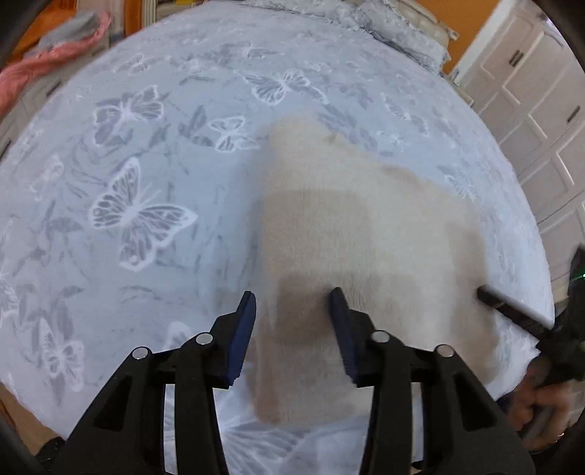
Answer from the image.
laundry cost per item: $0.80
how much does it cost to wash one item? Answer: it costs $0.80 per item.
Estimate depth: the pale blue butterfly bedspread @ [146, 182]. Give it in inches. Answer: 7.0 inches.
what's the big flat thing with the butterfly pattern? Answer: a bedspread
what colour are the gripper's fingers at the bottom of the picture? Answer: the gripper's fingers are black.
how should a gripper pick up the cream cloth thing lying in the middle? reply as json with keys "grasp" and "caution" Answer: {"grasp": "pinch a fold or edge of the fabric and lift slowly", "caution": "avoid catching the cover underneath"}
